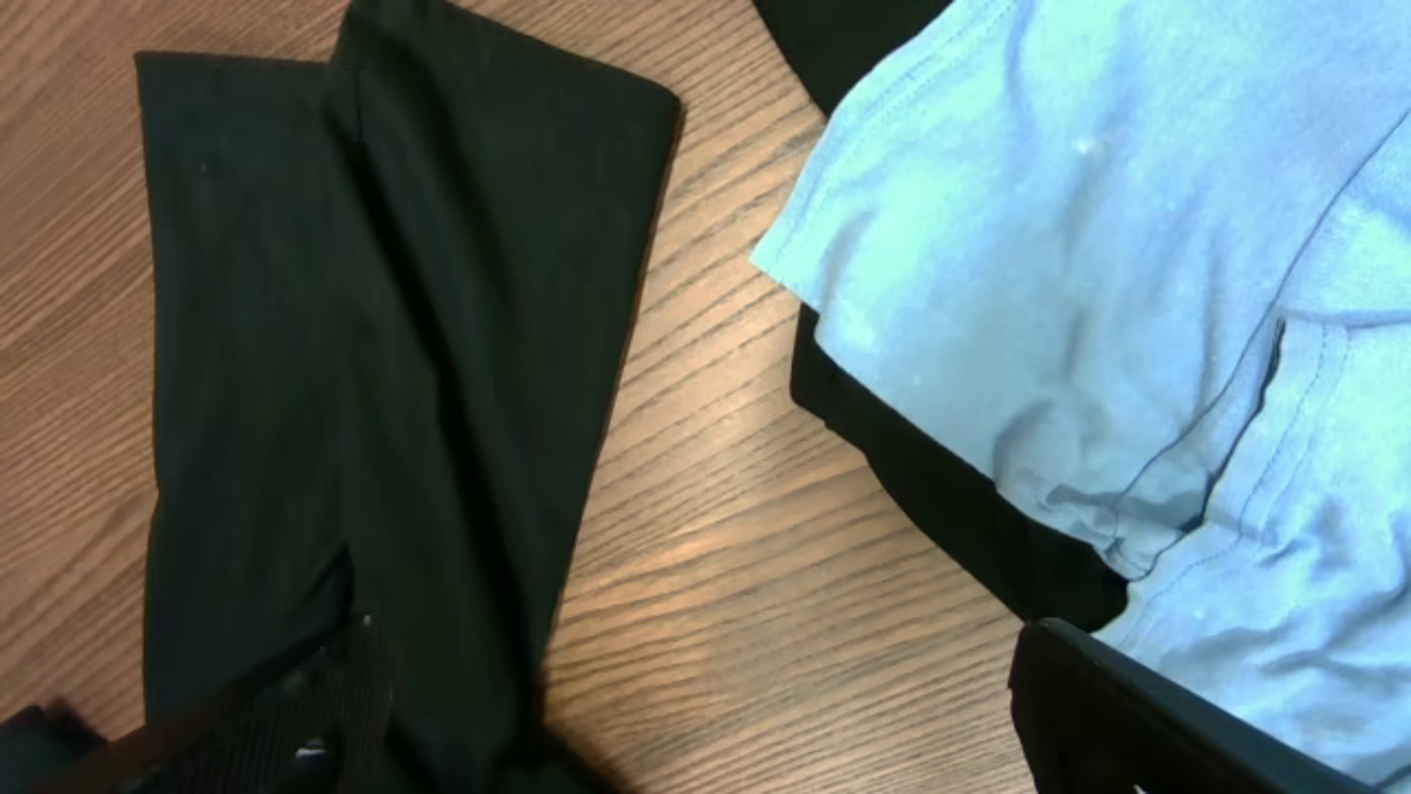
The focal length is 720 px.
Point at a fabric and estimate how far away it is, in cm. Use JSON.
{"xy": [1037, 239], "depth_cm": 21.1}
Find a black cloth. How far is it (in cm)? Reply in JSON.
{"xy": [404, 190], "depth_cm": 28.0}
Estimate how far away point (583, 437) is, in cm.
28.0
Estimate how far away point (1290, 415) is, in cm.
19.5
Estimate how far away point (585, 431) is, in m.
0.279
